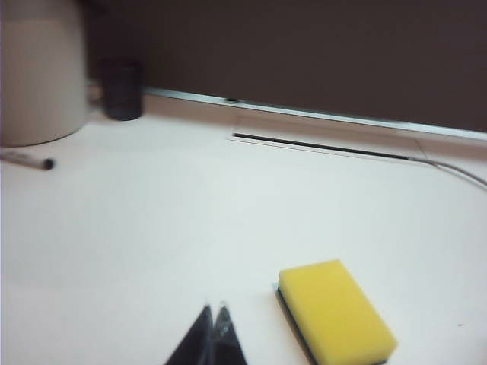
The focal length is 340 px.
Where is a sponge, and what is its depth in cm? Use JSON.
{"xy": [344, 332], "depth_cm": 31.1}
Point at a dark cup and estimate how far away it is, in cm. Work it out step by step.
Location: (120, 74)
Edge pixels: (120, 58), (120, 120)
Span in pixels = 120 - 58 = 62 px
True span ≈ 12.2 cm
Distance from the camera = focal length * true span / span in pixels = 340 * 12.2 / 62 = 66.9 cm
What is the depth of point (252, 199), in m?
0.508
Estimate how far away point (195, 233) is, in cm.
44.0
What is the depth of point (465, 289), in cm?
40.7
